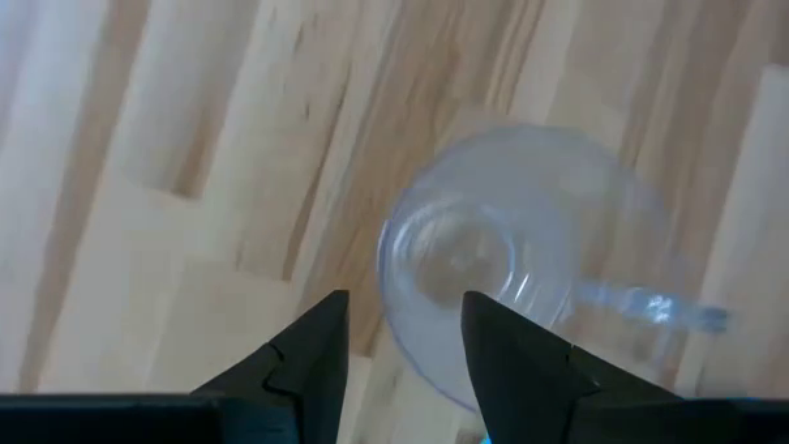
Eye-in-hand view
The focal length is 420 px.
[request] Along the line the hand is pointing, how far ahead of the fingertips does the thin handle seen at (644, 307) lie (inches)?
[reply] Roughly 2.6 in.
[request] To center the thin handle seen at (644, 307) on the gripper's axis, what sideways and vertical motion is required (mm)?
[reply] In the gripper's own frame, pointing the fingers straight at the thin handle seen at (644, 307) calls for a shift of 109 mm to the right and 36 mm down.
